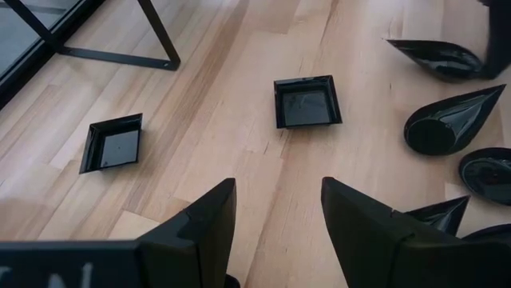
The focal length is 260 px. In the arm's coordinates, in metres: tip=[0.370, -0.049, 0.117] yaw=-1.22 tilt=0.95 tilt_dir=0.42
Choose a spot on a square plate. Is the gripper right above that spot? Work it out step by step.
Square plate: pixel (110, 151)
Where the gripper would land: (285, 253)
Offset right in the image: about -0.184 m
Offset up in the image: about 0.107 m
Image right, in the arm's axes = (cos(yaw), sin(yaw)) = (cos(-1.22), sin(-1.22)) = (0.344, -0.939)
Image up, in the arm's axes = (-sin(yaw), cos(yaw)) = (0.939, 0.344)
Move = offset right * image right + offset up * image up = -0.184 * (0.344, -0.939) + 0.107 * (0.939, 0.344) = (0.037, 0.210) m
New position = tip + move = (0.370, -0.049) + (0.037, 0.210) = (0.407, 0.161) m
Distance to move = sqrt(0.037^2 + 0.210^2) = 0.213 m
Lined up (within 0.02 m)? 0.213 >= 0.02, so no
